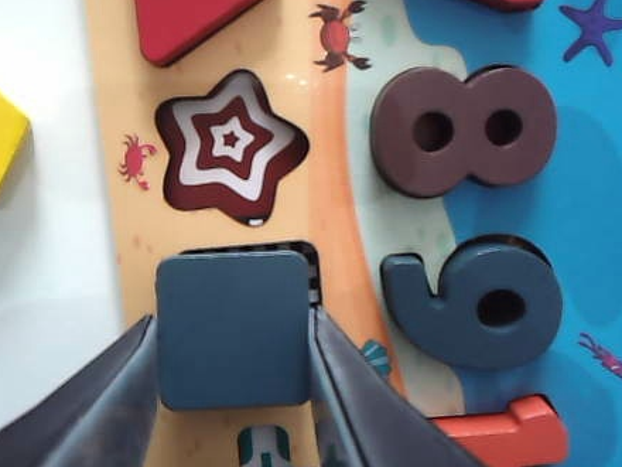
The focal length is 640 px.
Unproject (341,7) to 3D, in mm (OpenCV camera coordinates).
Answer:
(7, -49, 140)

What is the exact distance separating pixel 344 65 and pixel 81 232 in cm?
7.1

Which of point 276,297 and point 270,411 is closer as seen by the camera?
point 276,297

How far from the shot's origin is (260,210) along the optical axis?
0.15 meters

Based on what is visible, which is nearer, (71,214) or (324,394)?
(324,394)

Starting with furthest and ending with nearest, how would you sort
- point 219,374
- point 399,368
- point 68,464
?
point 399,368, point 219,374, point 68,464

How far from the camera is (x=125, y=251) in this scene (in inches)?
5.74

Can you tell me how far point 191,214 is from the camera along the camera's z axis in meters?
0.15

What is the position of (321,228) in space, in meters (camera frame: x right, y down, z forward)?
(0.002, -0.001, 0.147)

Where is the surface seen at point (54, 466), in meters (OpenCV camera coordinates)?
(-0.035, 0.032, 0.087)

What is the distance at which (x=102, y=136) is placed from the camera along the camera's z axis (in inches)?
5.59

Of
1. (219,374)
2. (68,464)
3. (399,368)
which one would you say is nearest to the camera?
(68,464)

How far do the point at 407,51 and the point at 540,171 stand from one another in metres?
0.04

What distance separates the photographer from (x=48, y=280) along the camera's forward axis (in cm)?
14.6

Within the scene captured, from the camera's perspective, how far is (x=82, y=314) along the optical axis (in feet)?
0.49

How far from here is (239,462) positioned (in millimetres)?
155

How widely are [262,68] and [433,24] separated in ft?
0.13

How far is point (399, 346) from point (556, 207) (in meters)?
0.05

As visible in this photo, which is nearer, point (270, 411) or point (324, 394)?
point (324, 394)

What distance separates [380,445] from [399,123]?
7.2 cm

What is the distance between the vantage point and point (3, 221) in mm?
142

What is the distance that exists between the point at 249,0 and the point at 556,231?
0.09 meters

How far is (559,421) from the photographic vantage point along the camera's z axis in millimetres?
150
